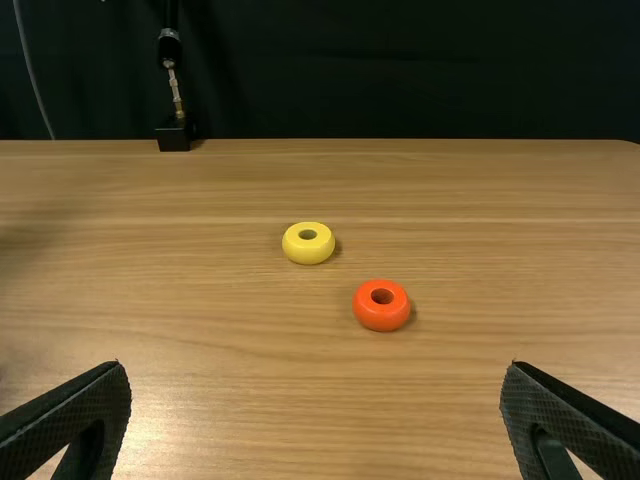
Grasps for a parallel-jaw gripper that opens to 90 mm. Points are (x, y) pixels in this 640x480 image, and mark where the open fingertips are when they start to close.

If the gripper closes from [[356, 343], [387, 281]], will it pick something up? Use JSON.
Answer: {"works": true}

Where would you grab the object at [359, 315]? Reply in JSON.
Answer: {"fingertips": [[339, 306], [422, 318]]}

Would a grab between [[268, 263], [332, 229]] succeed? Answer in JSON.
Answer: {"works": true}

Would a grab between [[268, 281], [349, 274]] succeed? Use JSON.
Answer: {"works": false, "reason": "misses"}

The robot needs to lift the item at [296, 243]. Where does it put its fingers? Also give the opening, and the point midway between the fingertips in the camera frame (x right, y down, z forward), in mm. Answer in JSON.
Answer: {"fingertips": [[271, 250], [345, 248]], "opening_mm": 70, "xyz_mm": [-5, 7, 367]}

